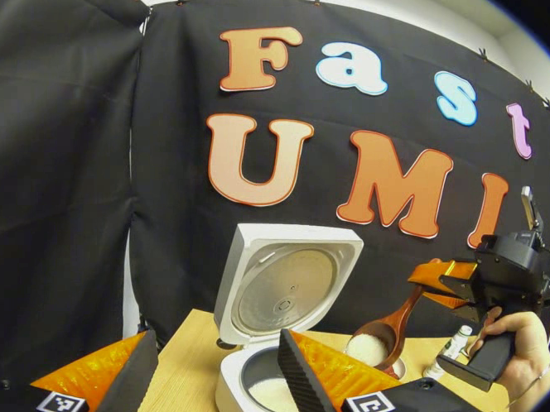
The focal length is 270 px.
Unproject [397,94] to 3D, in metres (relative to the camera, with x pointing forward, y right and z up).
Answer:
(0.749, 0.428, 0.419)

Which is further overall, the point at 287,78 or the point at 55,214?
the point at 287,78

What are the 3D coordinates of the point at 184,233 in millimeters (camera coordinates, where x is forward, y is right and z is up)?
(905, -324, -112)

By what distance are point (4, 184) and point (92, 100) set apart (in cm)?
40.2

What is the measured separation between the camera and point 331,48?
752 millimetres

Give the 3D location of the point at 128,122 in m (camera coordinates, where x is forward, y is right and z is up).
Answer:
(0.792, -0.495, 0.351)

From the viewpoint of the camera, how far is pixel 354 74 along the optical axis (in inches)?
29.72

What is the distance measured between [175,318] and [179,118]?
886mm

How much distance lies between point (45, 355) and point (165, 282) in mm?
552

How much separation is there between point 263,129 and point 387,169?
1.320ft

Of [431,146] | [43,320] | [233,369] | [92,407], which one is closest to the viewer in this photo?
[92,407]

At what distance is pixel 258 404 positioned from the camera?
0.886ft

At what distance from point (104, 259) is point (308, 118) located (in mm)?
829

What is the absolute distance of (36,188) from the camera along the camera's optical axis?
444 millimetres

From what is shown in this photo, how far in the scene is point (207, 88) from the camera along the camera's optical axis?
806 millimetres

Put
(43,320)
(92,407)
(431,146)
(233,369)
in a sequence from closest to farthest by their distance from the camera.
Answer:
(92,407) → (233,369) → (43,320) → (431,146)

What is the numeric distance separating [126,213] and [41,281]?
1.365 ft

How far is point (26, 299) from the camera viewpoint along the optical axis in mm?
396

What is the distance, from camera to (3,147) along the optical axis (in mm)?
328

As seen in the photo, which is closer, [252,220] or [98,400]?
[98,400]

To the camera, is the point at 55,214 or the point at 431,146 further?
the point at 431,146

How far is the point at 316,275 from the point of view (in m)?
0.41

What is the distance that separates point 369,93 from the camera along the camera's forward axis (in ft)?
2.49
